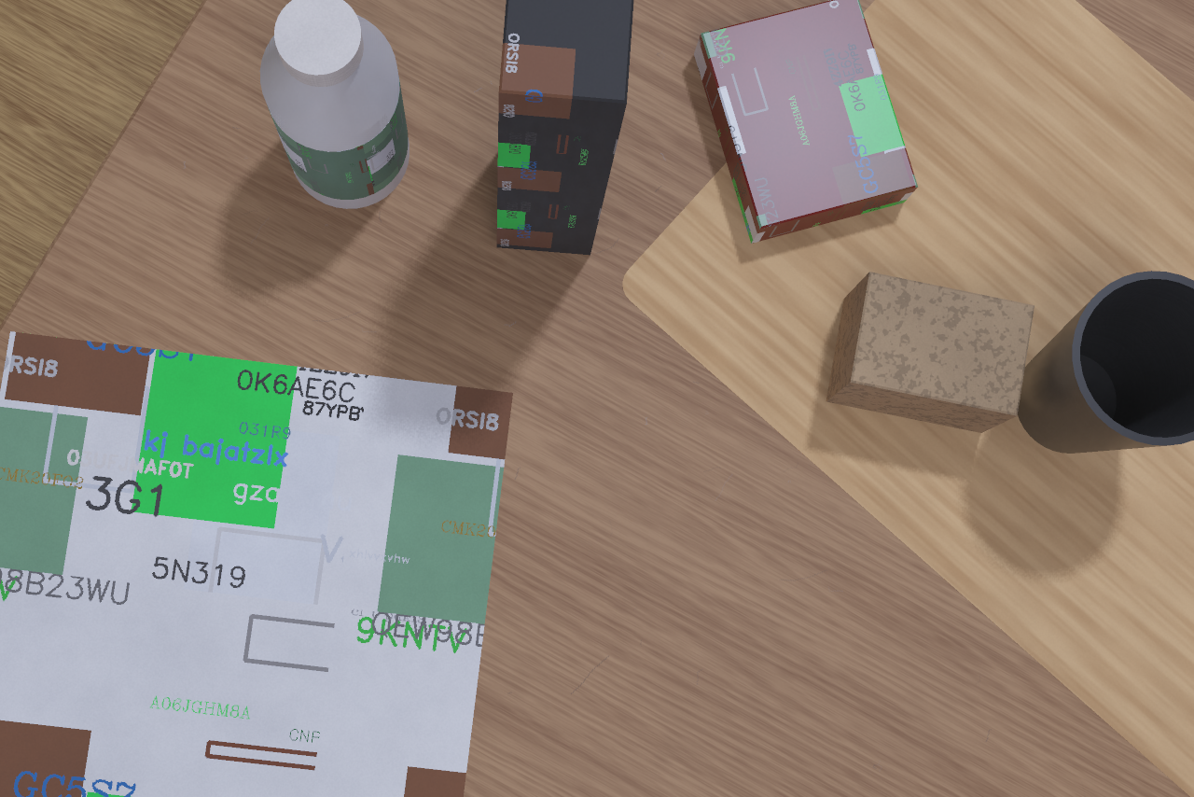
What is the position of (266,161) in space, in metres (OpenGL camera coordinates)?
(-0.140, 0.100, -0.758)

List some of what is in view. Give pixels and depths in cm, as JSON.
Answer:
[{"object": "cup", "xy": [1117, 370], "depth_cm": 75.3}]

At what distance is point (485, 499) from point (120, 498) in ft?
0.49

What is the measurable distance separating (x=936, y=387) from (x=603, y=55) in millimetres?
224

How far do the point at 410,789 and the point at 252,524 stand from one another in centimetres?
12.6

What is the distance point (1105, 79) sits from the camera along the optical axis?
2.578 feet

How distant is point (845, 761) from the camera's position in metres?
0.73

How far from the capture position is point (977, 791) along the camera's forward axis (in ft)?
2.42

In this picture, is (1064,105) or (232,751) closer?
(232,751)

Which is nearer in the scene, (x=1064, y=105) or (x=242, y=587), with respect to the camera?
(x=242, y=587)

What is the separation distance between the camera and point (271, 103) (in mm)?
657

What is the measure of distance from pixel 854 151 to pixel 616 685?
243 mm

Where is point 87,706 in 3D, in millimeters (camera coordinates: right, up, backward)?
(-206, -124, -720)

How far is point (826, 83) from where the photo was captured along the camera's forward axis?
0.75 m

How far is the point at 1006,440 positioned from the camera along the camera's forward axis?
0.76 metres

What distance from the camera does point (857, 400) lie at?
0.74 meters

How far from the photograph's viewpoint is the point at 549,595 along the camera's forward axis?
0.74m
